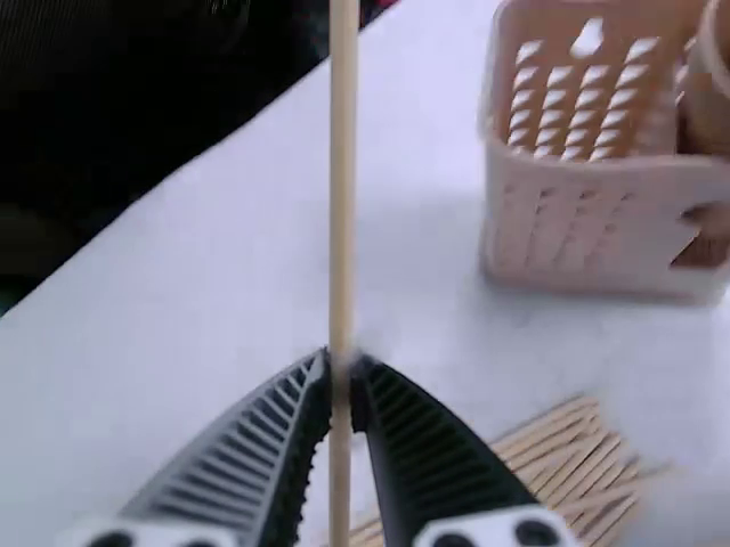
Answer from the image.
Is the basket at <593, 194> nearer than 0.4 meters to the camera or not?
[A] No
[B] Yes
[B] Yes
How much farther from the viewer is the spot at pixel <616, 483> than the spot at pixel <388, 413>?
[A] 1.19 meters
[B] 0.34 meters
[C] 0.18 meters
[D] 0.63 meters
[C] 0.18 meters
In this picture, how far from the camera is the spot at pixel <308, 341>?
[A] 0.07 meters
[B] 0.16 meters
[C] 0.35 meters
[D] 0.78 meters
[C] 0.35 meters
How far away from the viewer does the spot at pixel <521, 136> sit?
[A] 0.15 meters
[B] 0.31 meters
[B] 0.31 meters
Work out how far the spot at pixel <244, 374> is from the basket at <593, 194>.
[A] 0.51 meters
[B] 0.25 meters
[B] 0.25 meters
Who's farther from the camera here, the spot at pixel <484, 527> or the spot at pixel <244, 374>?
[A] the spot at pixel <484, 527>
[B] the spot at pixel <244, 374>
[B] the spot at pixel <244, 374>
